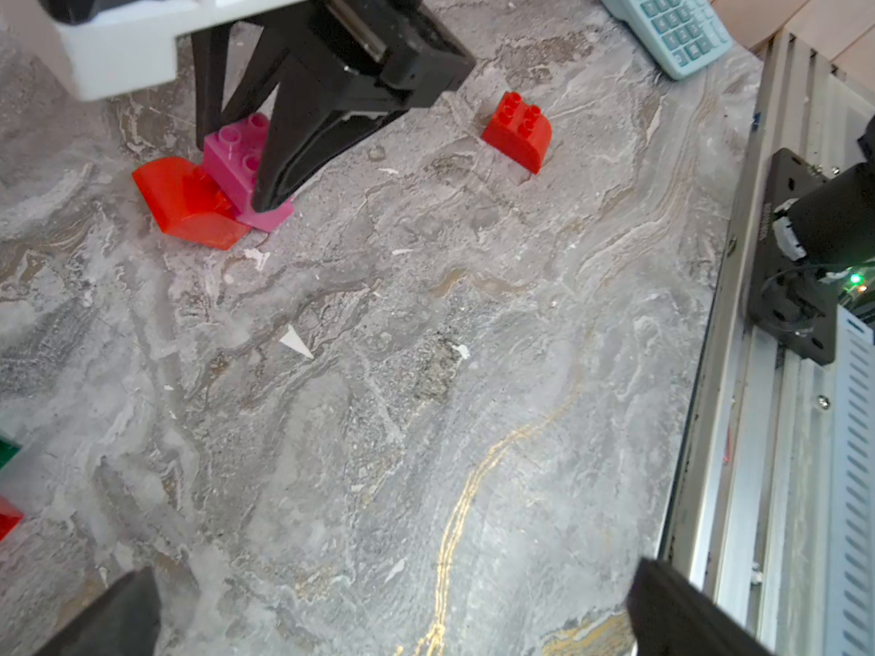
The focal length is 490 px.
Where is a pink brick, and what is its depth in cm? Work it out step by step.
Pixel: (235, 144)
Edge pixels: (230, 125), (259, 229)
Apparent span = sqrt((259 - 230)^2 + (229 - 125)^2) = 108 px
Physical span: about 5.0 cm
Distance = focal length * physical span / apparent span = 490 * 5.0 / 108 = 22.7 cm
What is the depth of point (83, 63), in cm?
10.8
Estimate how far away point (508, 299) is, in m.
0.297
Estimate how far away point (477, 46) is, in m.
0.379
